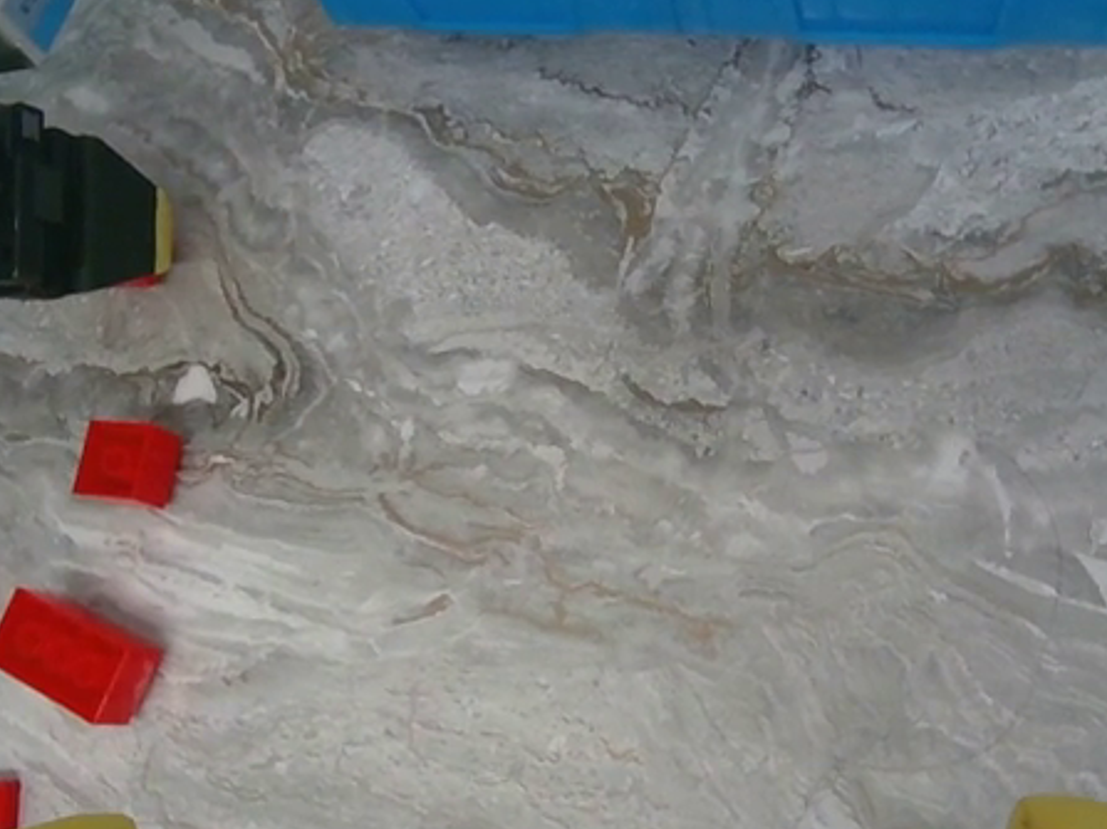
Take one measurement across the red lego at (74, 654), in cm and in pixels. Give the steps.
Actual span ≈ 3.6 cm
Opposite edges: (51, 699), (94, 616)
Span in the image = √((94 − 51)² + (699 − 616)²) = 93 px
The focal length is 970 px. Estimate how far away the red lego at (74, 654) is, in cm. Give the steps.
Distance from the camera = focal length × actual span / span in the image = 970 × 3.6 / 93 = 37.5 cm
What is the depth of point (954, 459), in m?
0.317
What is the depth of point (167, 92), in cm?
46.1
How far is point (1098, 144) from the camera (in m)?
0.328
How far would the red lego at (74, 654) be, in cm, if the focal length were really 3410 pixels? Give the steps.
Distance from the camera = focal length × actual span / span in the image = 3410 × 3.6 / 93 = 132.0 cm
